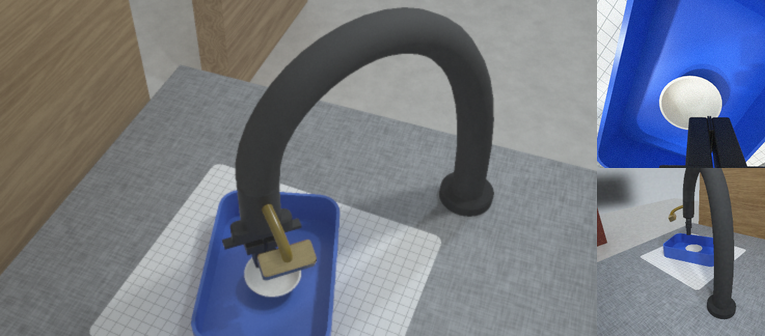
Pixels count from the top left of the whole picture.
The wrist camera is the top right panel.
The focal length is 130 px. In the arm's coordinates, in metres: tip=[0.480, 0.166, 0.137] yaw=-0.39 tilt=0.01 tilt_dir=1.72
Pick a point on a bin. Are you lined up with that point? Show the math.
Bin: pixel (712, 50)
Where the gripper would land: (703, 84)
Offset right in the image ≈ 0.012 m
Offset up in the image ≈ 0.044 m
Image right, in the arm's axes = (cos(yaw), sin(yaw)) = (cos(-0.39), sin(-0.39)) = (0.925, -0.380)
Image up, in the arm's axes = (-sin(yaw), cos(yaw)) = (0.380, 0.925)
Move = offset right × image right + offset up × image up = 0.012 × (0.925, -0.380) + 0.044 × (0.380, 0.925) = (0.028, 0.036) m
Goal = tip + move = (0.480, 0.166) + (0.028, 0.036) = (0.508, 0.202) m
Distance to move = √(0.028² + 0.036²) = 0.046 m
Lined up (within 0.02 m)? 0.046 ≥ 0.02, so no
